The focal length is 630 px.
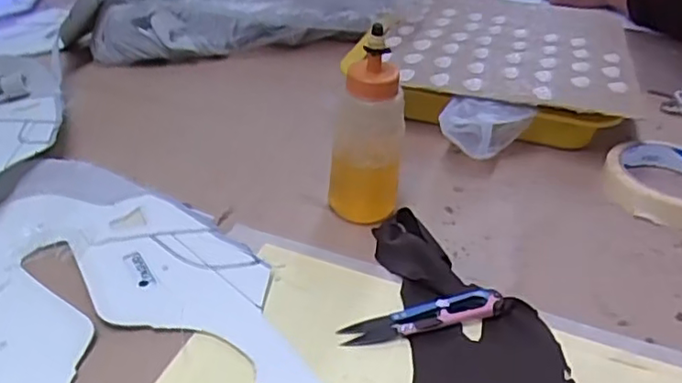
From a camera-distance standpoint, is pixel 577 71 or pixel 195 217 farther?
pixel 577 71

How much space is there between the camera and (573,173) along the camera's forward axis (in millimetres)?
520

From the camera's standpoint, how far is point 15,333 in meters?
0.352

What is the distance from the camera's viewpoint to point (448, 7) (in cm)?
70.9

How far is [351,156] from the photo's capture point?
42.6 cm

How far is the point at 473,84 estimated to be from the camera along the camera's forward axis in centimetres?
53.4

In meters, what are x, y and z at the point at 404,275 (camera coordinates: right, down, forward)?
(0.041, 0.054, 0.407)

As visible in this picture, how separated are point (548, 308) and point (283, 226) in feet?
0.608

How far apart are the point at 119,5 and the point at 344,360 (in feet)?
1.532

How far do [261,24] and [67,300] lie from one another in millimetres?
391

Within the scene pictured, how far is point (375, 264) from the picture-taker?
41.7 centimetres

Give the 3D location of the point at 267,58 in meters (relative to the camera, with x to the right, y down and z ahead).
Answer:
(-0.079, -0.142, 0.670)

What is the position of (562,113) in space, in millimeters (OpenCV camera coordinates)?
(180, -64, 512)

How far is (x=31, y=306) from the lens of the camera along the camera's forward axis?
36.9cm

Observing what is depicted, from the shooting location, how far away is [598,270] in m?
0.426

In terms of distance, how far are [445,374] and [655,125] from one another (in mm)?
379

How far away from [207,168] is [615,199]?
321mm

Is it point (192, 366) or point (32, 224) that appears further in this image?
point (32, 224)

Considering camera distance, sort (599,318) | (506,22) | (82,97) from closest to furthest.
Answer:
(599,318) → (82,97) → (506,22)

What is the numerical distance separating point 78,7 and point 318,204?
0.340 m

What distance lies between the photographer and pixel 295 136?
54.8 cm

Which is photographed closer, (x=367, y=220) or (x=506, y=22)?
(x=367, y=220)

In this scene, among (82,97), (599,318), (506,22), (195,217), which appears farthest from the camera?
(506,22)
